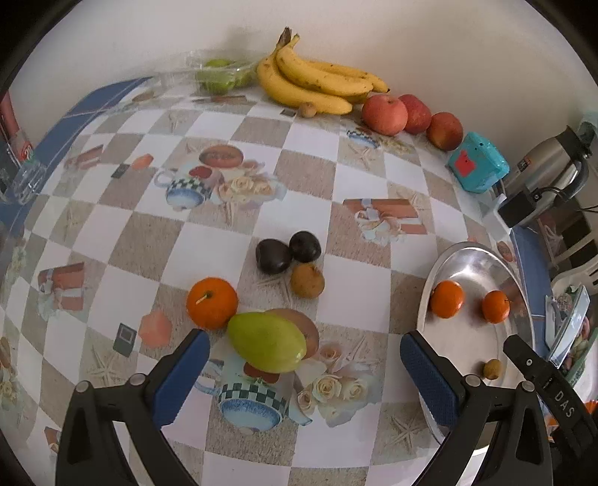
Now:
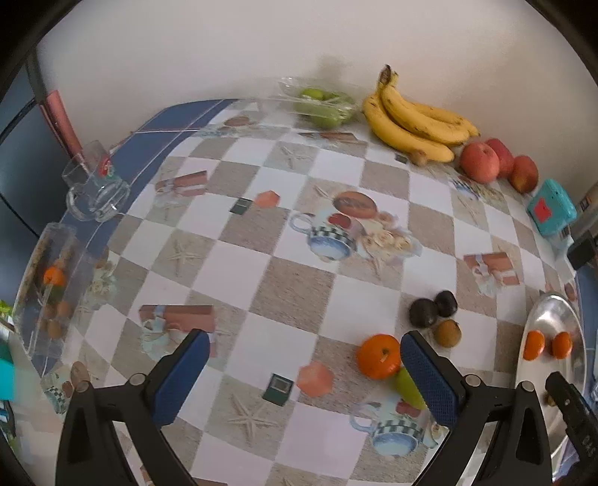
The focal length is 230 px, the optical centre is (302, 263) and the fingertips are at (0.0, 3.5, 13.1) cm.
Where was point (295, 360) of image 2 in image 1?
[139, 310]
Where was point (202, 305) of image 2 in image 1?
[77, 263]
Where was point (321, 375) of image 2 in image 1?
[160, 325]
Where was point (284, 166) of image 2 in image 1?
[166, 130]
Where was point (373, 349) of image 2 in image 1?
[198, 293]
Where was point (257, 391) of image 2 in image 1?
[110, 342]
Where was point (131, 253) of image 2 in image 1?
[38, 227]
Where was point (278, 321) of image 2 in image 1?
[128, 271]
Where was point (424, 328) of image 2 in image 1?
[276, 273]
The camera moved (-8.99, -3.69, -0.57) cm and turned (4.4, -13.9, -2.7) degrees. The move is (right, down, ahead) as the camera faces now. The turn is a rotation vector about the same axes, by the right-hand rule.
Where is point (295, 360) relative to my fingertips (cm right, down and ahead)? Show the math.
In image 1: (139, 310)
Lens distortion: too large to triangulate
Depth ≈ 18.1 cm
Right of the camera ≈ -0.7 cm
Down from the camera ≈ 8.2 cm
Offset = (right, down, depth) - fingertips = (-0.7, 8.2, 18.1) - (0.0, 3.5, 13.1) = (-0.7, 4.7, 5.0) cm
Would the fingertips close on that exact spot? no
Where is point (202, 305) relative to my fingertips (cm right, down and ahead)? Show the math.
In image 1: (77, 263)
Lens distortion: too large to triangulate
Depth ≈ 20.4 cm
Right of the camera ≈ -9.7 cm
Down from the camera ≈ 4.0 cm
Offset = (right, down, depth) - fingertips = (-9.7, 4.0, 20.4) - (0.0, 3.5, 13.1) = (-9.7, 0.5, 7.3) cm
Would the fingertips close on that exact spot? no
